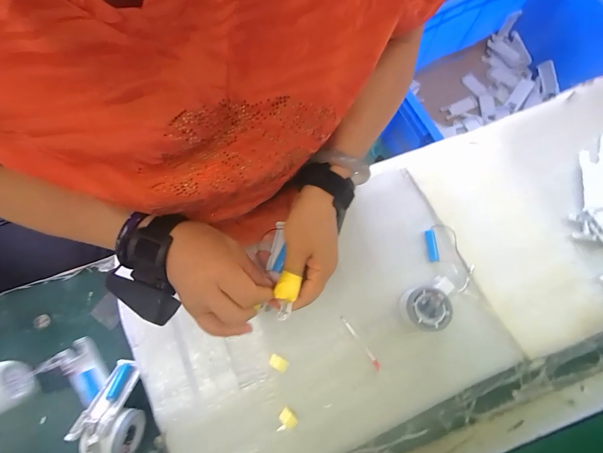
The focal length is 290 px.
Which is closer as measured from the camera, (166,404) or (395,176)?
(166,404)

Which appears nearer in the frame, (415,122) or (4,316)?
(4,316)

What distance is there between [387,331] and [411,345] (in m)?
0.04

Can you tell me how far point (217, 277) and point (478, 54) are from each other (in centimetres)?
103.6

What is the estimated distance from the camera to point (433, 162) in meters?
0.49

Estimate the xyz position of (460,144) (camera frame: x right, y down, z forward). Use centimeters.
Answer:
(27.3, -14.1, 50.6)

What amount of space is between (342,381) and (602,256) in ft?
1.44

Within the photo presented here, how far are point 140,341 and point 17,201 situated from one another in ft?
0.81

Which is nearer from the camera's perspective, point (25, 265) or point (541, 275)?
point (541, 275)

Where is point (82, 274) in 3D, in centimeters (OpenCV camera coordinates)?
(-34.8, 7.7, 46.9)

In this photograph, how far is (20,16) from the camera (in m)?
0.14

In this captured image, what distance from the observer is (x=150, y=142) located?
204 mm

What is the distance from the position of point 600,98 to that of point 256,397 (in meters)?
0.77

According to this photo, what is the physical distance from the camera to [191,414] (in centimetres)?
40.8

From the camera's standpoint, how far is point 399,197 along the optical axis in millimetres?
485

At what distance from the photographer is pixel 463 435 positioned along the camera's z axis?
15.81 inches

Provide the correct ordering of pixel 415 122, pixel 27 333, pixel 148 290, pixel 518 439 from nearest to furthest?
pixel 148 290
pixel 518 439
pixel 27 333
pixel 415 122

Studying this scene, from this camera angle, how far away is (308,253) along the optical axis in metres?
0.29

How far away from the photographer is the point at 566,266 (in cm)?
44.8

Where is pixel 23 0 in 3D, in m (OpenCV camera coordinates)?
(-0.130, -0.105, 0.137)

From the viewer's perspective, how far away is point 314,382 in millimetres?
420

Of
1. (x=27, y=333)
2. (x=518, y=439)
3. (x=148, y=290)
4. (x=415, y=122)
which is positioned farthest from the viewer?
(x=415, y=122)

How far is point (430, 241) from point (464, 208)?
0.08 m
